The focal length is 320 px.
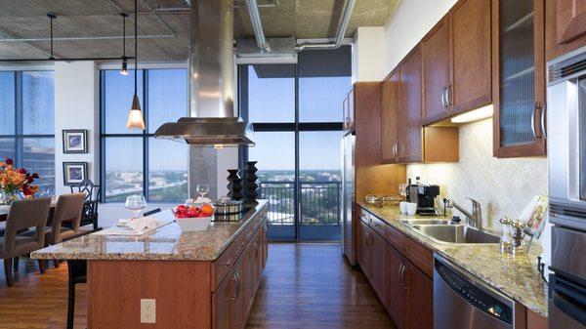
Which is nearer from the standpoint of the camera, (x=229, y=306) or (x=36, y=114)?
(x=229, y=306)

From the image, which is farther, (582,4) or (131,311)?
(131,311)

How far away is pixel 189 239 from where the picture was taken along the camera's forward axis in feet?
6.64

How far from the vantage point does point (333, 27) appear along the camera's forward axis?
4926 millimetres

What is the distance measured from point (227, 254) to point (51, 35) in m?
4.82

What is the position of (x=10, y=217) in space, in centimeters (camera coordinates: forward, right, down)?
(337, -294, 55)

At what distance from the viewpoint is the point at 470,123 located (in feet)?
8.74

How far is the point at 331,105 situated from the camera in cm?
578

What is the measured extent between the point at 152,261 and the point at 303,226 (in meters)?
4.31

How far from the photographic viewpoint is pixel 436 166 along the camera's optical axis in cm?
343

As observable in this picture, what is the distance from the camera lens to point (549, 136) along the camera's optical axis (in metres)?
0.96

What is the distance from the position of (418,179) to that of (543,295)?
2498mm

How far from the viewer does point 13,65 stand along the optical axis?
655 centimetres

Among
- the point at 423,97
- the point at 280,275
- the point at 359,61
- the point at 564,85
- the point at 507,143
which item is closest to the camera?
the point at 564,85

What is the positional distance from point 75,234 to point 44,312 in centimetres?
165

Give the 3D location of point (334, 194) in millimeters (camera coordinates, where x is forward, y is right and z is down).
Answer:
(6000, 770, 561)

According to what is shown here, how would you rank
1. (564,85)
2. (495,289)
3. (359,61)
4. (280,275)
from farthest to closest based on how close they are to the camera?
(359,61)
(280,275)
(495,289)
(564,85)

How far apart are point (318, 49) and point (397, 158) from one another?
284cm

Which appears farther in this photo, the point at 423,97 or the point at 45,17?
the point at 45,17

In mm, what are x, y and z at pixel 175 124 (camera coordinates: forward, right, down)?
(2908, -1058, -360)

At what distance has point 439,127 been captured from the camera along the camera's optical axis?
2875 mm

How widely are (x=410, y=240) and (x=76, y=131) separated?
22.0 feet

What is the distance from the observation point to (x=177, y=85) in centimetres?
667
